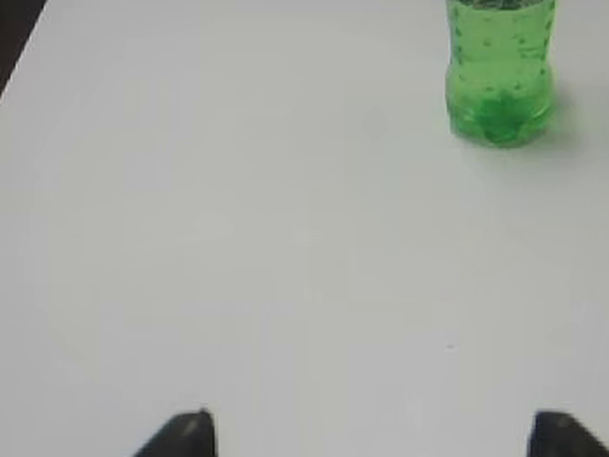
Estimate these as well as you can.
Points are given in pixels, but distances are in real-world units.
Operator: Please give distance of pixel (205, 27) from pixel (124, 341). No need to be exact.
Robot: Pixel (205, 27) and pixel (124, 341) are 24 centimetres apart.
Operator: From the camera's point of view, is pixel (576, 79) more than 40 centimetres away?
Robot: Yes.
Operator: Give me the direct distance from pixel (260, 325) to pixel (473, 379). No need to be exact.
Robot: The distance of pixel (260, 325) from pixel (473, 379) is about 10 centimetres.
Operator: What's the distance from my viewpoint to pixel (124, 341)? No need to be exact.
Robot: Relative to the camera, pixel (124, 341) sits at a depth of 39 centimetres.
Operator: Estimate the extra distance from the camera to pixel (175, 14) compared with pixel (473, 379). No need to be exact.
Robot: The additional distance from the camera to pixel (175, 14), beyond pixel (473, 379), is 22 centimetres.
